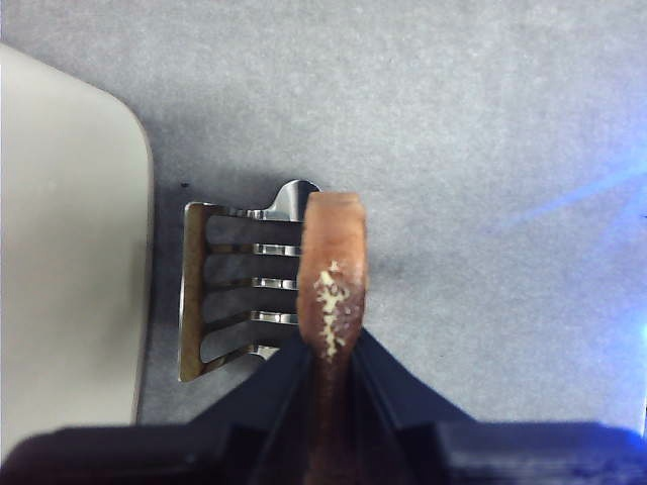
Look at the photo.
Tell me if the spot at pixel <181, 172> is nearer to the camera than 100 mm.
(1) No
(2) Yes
(1)
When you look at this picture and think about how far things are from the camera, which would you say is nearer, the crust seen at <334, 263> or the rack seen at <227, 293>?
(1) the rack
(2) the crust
(2)
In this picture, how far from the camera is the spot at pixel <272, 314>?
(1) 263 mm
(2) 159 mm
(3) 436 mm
(1)
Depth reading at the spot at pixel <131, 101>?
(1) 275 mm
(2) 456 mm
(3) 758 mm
(1)
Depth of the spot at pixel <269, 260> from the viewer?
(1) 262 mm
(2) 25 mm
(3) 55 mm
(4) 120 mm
(1)
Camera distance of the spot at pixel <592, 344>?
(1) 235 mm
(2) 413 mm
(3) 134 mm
(1)
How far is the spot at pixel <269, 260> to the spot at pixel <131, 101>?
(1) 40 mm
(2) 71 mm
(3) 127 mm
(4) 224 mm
(3)
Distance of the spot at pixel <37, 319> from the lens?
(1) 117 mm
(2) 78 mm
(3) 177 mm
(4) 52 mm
(3)
